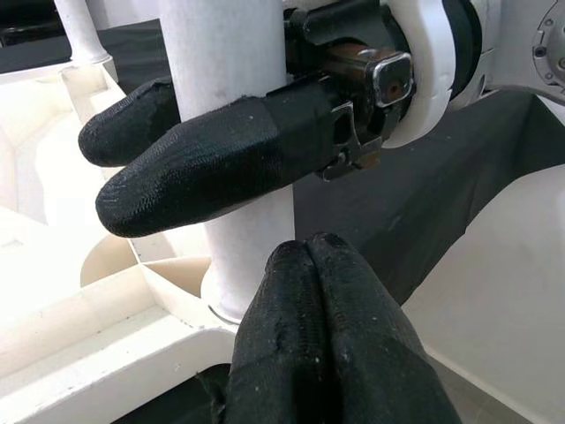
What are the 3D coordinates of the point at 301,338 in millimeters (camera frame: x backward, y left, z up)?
(-59, -2, -21)

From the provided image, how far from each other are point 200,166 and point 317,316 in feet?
0.135

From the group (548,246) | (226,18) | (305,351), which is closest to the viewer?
(305,351)

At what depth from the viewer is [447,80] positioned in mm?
117

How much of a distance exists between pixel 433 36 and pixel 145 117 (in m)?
0.097

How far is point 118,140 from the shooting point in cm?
12.0

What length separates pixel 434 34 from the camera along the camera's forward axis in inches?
4.30

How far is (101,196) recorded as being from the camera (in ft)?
0.275

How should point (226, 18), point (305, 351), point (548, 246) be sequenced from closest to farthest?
1. point (305, 351)
2. point (226, 18)
3. point (548, 246)

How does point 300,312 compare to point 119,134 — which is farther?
point 119,134

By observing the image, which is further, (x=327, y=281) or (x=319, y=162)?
(x=319, y=162)

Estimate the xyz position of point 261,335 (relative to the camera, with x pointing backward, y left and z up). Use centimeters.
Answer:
(-6.2, 0.4, -2.1)

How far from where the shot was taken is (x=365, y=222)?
0.276 metres

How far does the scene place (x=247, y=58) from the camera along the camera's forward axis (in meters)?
0.093

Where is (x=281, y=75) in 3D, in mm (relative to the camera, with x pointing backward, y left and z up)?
(-102, 1, 39)

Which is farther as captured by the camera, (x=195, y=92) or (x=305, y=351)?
(x=195, y=92)

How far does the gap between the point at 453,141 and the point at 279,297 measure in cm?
37.2

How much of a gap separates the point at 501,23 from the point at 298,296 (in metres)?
0.140

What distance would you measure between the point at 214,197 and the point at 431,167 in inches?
11.86

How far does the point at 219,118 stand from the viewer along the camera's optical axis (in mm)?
87

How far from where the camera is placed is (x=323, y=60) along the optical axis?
0.106 metres

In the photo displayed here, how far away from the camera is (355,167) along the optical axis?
11.6 cm
